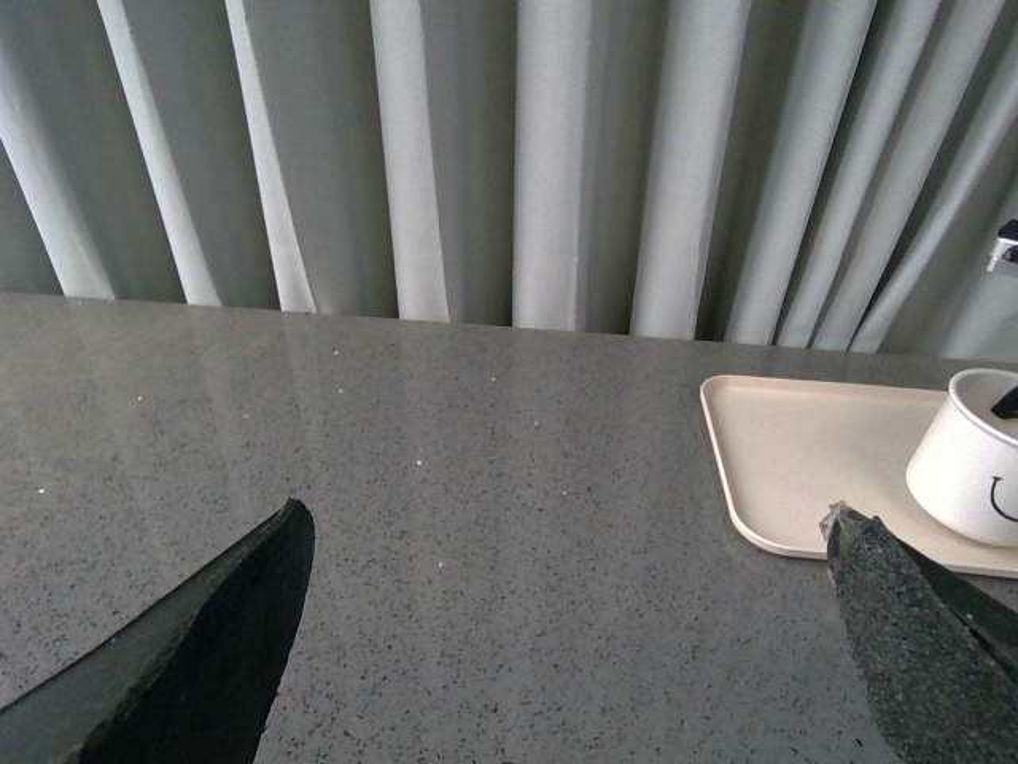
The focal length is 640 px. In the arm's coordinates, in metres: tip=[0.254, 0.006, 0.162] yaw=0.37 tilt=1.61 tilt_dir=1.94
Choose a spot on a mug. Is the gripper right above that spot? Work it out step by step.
Mug: at (963, 468)
Where the gripper would land: below the picture
Gap right in the picture ≈ 0.297 m
Gap up in the picture ≈ 0.262 m
Picture right, in the arm's axes = (cos(yaw), sin(yaw)) = (cos(0.37), sin(0.37)) = (0.932, 0.362)
Picture up, in the arm's axes = (-sin(yaw), cos(yaw)) = (-0.362, 0.932)
Move = gap right × picture right + gap up × picture up = 0.297 × (0.932, 0.362) + 0.262 × (-0.362, 0.932) = (0.182, 0.352) m
New position = tip + move = (0.254, 0.006) + (0.182, 0.352) = (0.436, 0.358) m
Length of the move = √(0.182² + 0.352²) = 0.396 m
Lined up (within 0.02 m)? 0.396 ≥ 0.02, so no
